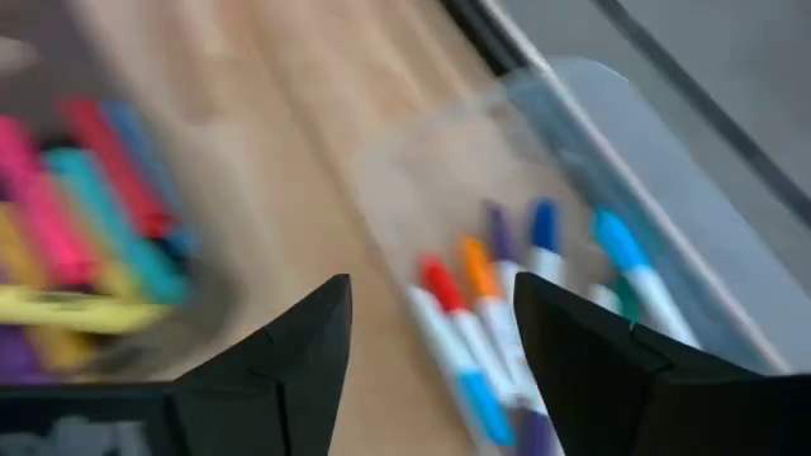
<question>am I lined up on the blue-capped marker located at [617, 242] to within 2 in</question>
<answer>Nope</answer>
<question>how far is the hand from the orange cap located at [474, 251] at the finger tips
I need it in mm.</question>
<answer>roughly 135 mm</answer>
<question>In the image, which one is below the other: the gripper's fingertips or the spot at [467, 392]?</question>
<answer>The spot at [467, 392] appears below the gripper's fingertips in the image.</answer>
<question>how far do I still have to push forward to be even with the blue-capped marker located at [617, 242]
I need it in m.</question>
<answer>Something like 0.126 m.</answer>
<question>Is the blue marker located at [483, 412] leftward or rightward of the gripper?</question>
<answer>Right for the blue marker located at [483, 412].</answer>
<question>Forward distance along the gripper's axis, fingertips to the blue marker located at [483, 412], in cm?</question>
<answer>Approx. 6.8 cm.</answer>
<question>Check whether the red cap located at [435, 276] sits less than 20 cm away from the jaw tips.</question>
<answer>Yep</answer>
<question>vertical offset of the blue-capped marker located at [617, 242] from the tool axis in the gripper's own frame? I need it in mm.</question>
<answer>It's 37 mm down in the gripper's frame.</answer>
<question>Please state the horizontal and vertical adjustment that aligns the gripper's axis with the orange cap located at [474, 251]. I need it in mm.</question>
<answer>Go 31 mm right and 42 mm down.</answer>
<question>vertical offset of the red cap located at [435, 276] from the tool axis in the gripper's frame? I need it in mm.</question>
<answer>It's 53 mm down in the gripper's frame.</answer>
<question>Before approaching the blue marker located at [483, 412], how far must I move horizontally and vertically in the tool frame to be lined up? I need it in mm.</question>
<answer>Go 31 mm right and 107 mm down.</answer>
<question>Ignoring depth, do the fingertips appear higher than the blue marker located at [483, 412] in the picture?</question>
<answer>Yep.</answer>
